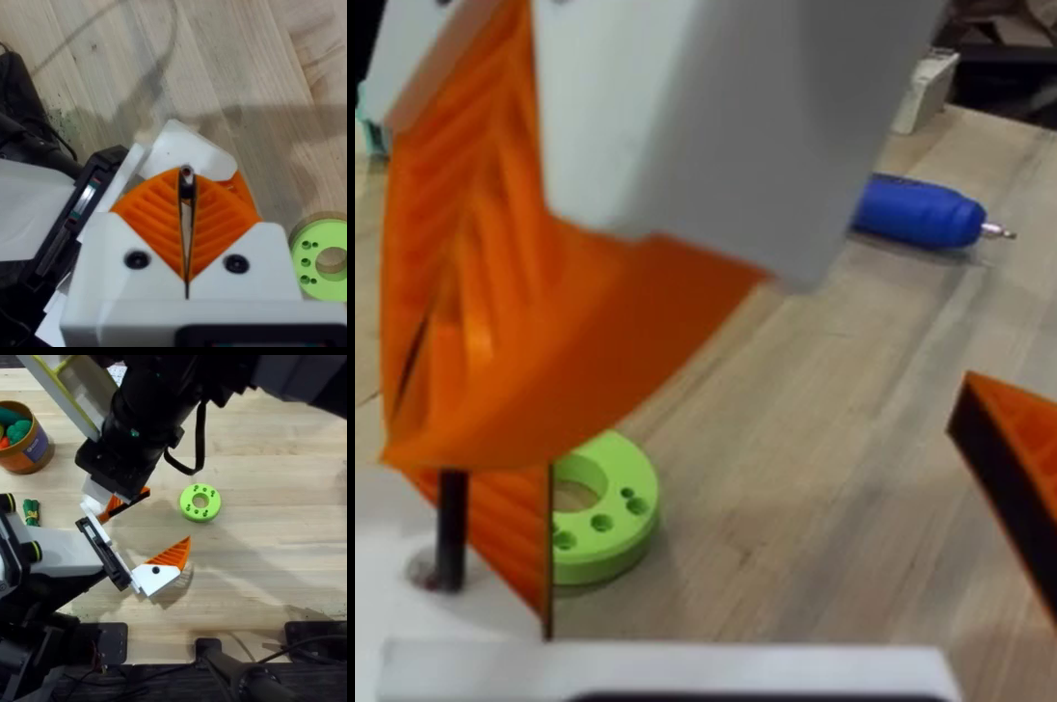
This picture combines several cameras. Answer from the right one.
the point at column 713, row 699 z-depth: 0.08 metres
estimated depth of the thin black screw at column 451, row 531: 0.10 metres
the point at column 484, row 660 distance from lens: 0.08 metres
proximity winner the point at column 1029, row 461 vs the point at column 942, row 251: the point at column 1029, row 461
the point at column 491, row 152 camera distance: 0.09 metres
